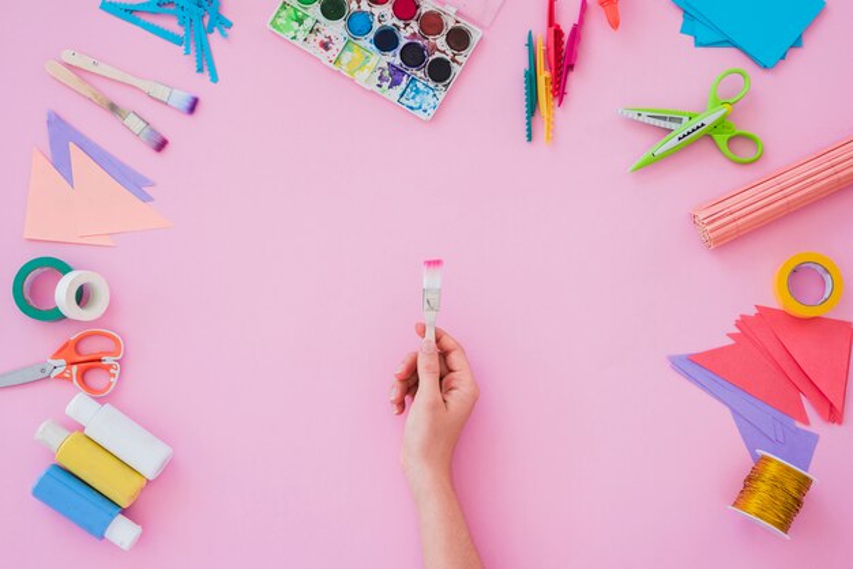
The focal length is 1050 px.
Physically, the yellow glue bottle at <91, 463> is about 0.123 metres in length.
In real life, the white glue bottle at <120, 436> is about 0.118 metres long.
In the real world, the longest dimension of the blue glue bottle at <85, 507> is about 0.118 metres.
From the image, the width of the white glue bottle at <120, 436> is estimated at 0.040 metres.
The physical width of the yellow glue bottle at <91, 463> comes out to 0.039 metres.
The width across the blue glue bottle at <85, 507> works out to 0.039 metres.
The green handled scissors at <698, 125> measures 0.085 metres across.
